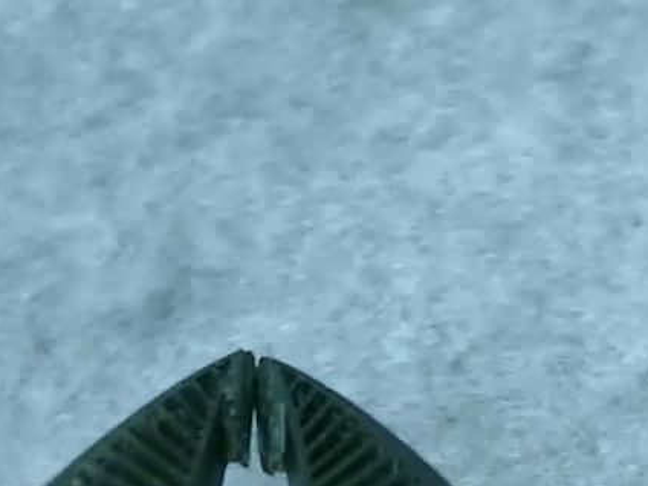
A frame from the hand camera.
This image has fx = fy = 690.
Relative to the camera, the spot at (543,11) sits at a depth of 5.0in.
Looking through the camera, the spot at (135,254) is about 5.5in away.
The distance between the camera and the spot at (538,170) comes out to 5.4in.
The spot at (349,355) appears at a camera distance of 5.8in.
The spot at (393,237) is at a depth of 5.5in.
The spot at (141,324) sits 5.7in from the camera.
